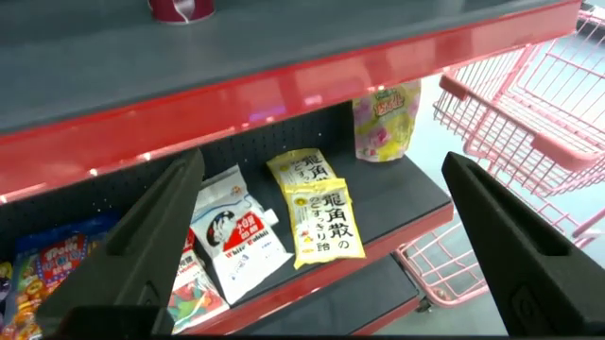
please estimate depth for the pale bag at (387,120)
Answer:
Approx. 68.9cm.
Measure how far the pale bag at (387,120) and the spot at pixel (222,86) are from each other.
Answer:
Approx. 52.2cm.
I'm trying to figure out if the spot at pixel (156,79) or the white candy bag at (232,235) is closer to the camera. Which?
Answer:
The spot at pixel (156,79).
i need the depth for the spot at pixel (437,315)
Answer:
Approx. 99.7cm.
